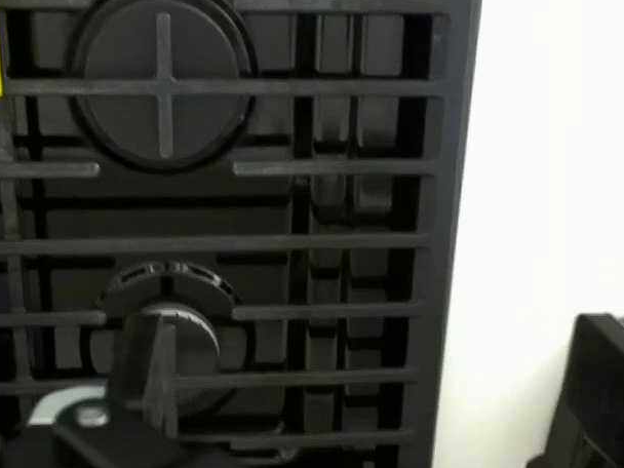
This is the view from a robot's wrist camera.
Between the point at (456, 35) and the point at (483, 451), the one closer to the camera is the point at (456, 35).
The direct distance between the point at (102, 416) and the point at (456, 35) works out to 44.6 centimeters.
Seen from the camera, the point at (332, 13) lies at a depth of 50.2 centimeters.
Looking through the camera, the point at (493, 169) is about 57.2 centimeters away.
The actual distance between the point at (266, 235) and the point at (483, 451) is close to 27.4 centimeters.
The range offset of the point at (266, 235) beyond the point at (582, 367) is 36.5 centimeters.
From the viewpoint of this photo, the point at (102, 416) is 11.1 centimeters away.
The direct distance between the point at (582, 367) and the point at (332, 13) works out to 38.3 centimeters.
